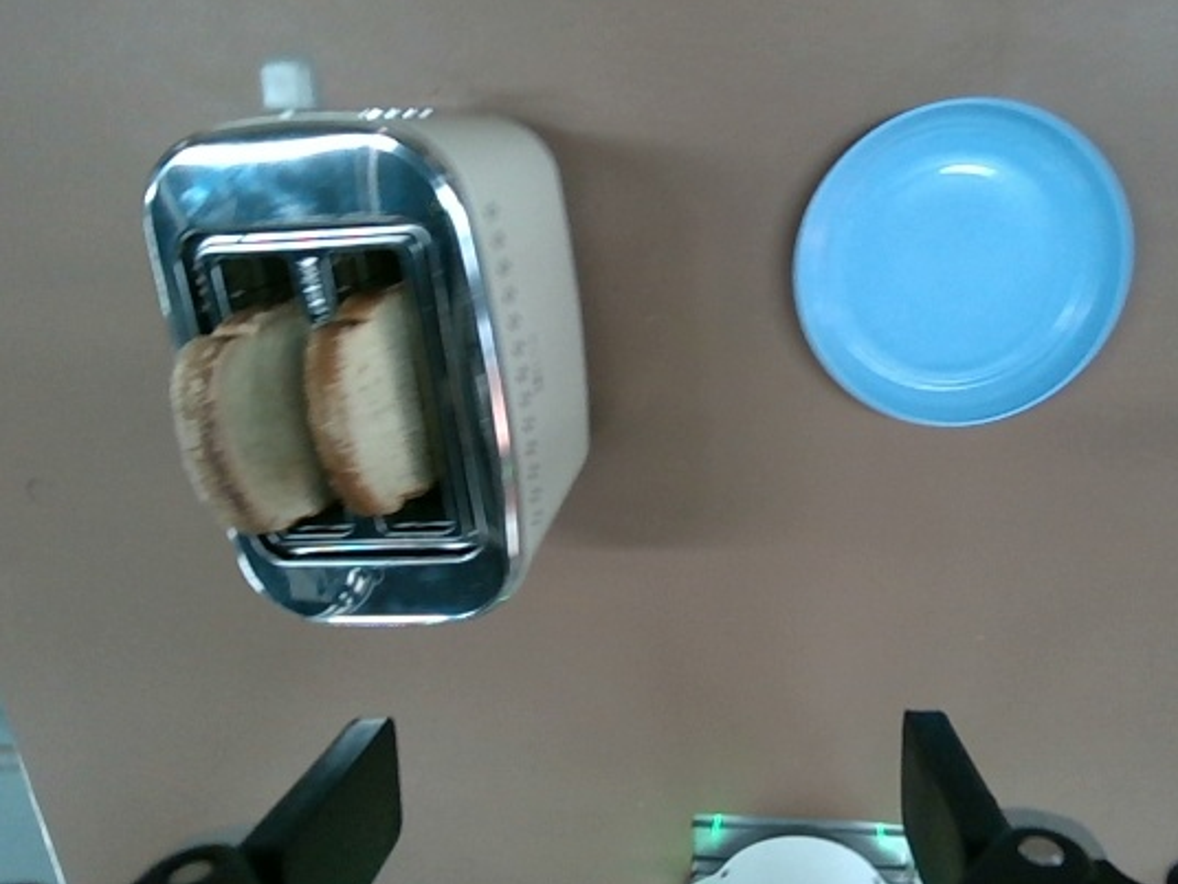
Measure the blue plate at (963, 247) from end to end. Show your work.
Actual size ≈ 19.9 cm
Edges: (796, 262), (1130, 262)
Size in the image = 1130 − 796 = 334 px
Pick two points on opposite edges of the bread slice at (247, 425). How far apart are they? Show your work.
Actual size ≈ 9.7 cm
Edges: (232, 317), (262, 530)
Size in the image = √((262 − 232)² + (530 − 317)²) = 215 px
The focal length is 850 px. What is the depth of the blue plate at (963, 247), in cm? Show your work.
Distance = focal length × actual size / size in the image = 850 × 19.9 / 334 = 50.6 cm
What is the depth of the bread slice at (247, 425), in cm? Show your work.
Distance = focal length × actual size / size in the image = 850 × 9.7 / 215 = 38.3 cm
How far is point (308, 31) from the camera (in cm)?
51.5
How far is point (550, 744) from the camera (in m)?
0.682
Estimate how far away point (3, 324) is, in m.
0.591
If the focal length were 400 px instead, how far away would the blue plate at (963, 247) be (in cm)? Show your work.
Distance = focal length × actual size / size in the image = 400 × 19.9 / 334 = 23.8 cm
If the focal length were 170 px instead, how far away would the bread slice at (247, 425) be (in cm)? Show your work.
Distance = focal length × actual size / size in the image = 170 × 9.7 / 215 = 7.7 cm
